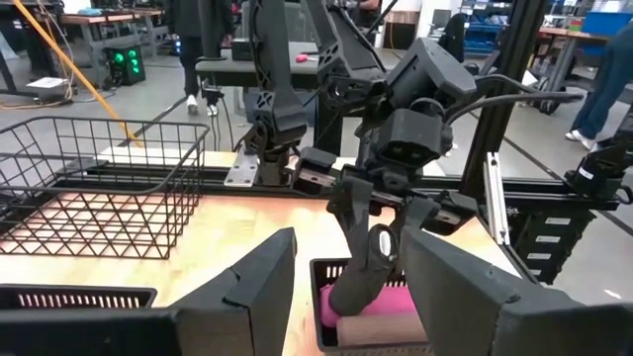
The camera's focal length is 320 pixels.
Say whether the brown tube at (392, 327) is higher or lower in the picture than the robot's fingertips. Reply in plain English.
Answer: In the picture, the brown tube at (392, 327) appears lower than the robot's fingertips.
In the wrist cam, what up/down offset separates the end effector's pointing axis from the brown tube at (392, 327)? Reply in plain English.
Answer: In tool coordinates, the vertical delta from the gripper's pointing axis to the brown tube at (392, 327) is 18 centimeters down.
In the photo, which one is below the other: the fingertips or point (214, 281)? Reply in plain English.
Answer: Point (214, 281) appears below the fingertips in the photo.
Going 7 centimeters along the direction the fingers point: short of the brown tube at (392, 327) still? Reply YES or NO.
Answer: YES
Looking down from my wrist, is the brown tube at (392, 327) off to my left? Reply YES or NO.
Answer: NO
